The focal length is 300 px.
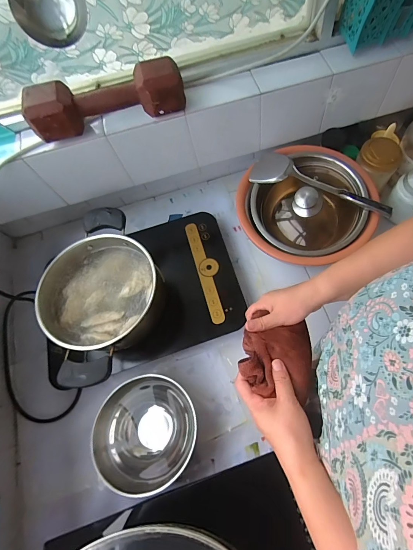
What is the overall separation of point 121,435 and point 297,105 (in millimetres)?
706

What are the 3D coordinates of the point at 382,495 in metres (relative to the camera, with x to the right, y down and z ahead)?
(0.138, 0.169, 0.235)

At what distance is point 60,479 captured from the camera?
0.630 meters

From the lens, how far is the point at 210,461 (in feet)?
1.937

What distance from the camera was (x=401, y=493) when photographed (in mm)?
221

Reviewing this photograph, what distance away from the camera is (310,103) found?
585 millimetres

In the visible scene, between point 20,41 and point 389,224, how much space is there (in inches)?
30.73

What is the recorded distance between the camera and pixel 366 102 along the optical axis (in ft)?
1.996

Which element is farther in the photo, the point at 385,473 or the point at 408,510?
the point at 385,473

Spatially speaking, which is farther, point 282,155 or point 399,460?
point 282,155

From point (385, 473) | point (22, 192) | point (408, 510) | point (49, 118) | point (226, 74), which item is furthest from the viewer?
point (22, 192)

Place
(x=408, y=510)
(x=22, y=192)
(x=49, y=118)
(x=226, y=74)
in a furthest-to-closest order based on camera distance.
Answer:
1. (x=22, y=192)
2. (x=226, y=74)
3. (x=49, y=118)
4. (x=408, y=510)

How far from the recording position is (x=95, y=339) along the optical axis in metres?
0.579

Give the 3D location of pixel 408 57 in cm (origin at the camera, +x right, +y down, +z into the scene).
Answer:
(40.4, -43.6, 52.4)

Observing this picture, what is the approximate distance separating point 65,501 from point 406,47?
106.1 centimetres

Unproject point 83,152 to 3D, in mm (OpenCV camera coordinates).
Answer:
(-223, -232, 577)

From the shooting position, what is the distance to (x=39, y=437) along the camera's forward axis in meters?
0.667

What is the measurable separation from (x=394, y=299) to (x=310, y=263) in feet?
0.982

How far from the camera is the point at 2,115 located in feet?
1.873

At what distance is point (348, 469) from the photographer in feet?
0.949

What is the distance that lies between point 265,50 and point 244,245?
414 mm

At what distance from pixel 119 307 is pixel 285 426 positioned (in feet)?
1.202
